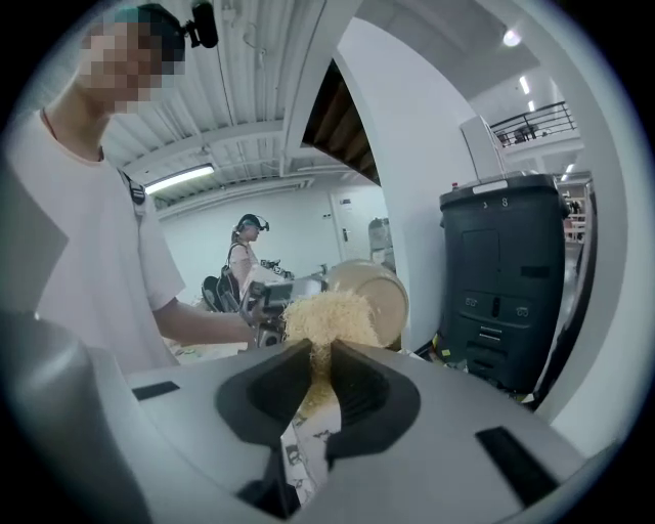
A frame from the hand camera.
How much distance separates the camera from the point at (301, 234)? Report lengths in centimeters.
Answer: 337.1
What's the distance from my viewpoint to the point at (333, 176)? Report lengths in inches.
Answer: 134.3
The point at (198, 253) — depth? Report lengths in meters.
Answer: 2.655
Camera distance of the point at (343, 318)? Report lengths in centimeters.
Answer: 11.1
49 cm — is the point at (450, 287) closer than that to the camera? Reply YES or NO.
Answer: NO
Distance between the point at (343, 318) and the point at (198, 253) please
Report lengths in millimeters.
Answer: 3634
